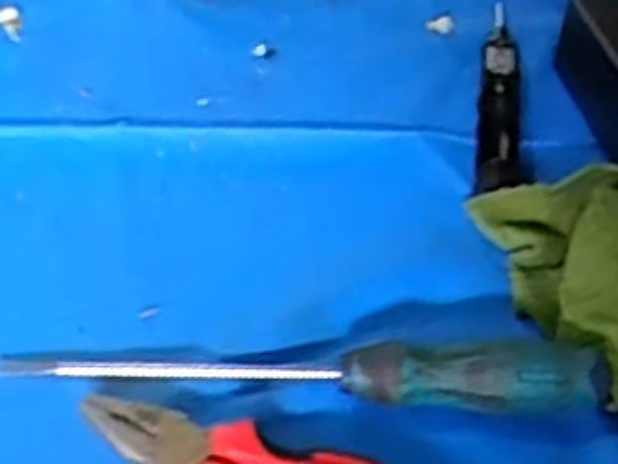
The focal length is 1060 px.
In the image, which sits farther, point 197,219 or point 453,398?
point 197,219

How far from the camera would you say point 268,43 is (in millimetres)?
614

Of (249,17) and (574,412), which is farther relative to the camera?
(249,17)

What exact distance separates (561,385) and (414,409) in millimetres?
59

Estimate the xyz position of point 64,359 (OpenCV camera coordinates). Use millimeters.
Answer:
(-105, 55, 450)

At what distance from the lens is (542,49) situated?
61.5 cm

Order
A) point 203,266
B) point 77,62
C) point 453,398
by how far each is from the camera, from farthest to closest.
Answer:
point 77,62, point 203,266, point 453,398

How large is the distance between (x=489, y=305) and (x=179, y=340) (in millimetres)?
142

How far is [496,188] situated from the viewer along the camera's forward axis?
20.78 inches

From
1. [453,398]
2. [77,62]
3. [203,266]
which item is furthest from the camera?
[77,62]

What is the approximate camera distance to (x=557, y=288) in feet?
1.586

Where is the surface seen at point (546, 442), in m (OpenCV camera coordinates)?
(0.095, 0.085, 0.435)

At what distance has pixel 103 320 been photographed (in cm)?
46.7

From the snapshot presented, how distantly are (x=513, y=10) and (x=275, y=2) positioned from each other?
0.466 feet

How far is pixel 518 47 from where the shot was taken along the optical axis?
0.620 meters

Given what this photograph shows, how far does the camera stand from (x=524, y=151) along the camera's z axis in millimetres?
565

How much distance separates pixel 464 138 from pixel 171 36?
0.182 m

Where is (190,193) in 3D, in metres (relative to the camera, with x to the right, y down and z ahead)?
(-0.059, -0.019, 0.523)

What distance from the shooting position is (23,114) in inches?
22.06

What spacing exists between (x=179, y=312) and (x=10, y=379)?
0.261ft

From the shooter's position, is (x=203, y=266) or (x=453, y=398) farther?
(x=203, y=266)

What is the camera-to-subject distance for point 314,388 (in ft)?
1.460

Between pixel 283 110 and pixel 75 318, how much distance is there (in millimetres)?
173
